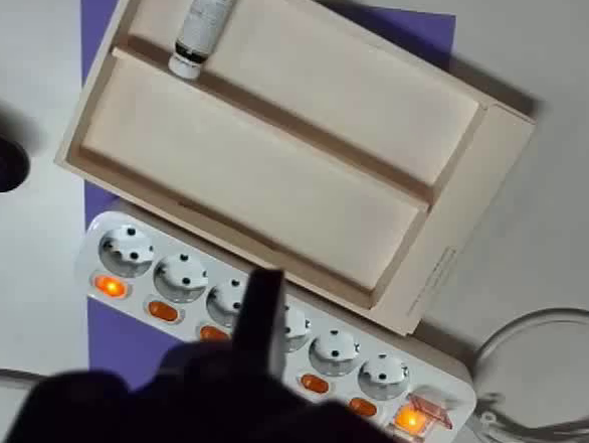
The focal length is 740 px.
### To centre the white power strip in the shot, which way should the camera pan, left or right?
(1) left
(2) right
(1)

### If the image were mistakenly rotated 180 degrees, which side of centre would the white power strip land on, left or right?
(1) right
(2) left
(1)

